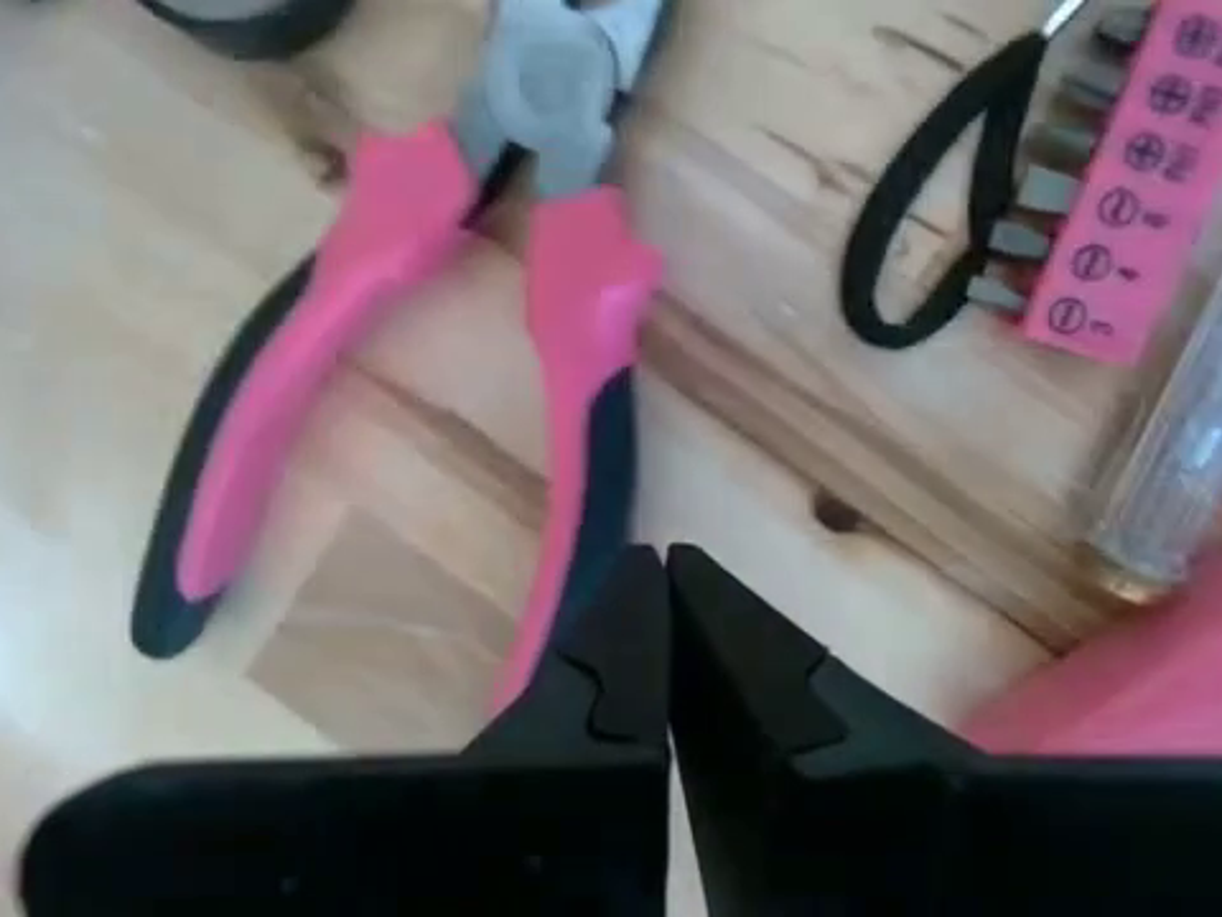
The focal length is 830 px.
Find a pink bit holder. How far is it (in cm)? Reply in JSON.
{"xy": [1123, 174], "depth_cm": 11.7}
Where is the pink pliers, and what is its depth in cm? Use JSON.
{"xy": [319, 332], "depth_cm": 13.4}
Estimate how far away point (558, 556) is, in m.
0.131
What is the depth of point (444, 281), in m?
0.144
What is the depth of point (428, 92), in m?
0.139
